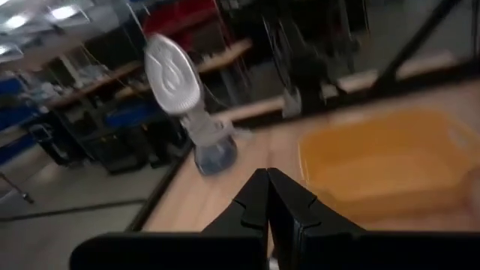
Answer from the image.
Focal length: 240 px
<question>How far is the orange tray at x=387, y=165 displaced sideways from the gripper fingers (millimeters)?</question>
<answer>About 224 mm right.</answer>
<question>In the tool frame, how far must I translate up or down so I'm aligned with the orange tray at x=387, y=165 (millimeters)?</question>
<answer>It's 119 mm down in the gripper's frame.</answer>
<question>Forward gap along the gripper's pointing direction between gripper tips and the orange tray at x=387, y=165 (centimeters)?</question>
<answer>Looks like 25.4 cm.</answer>
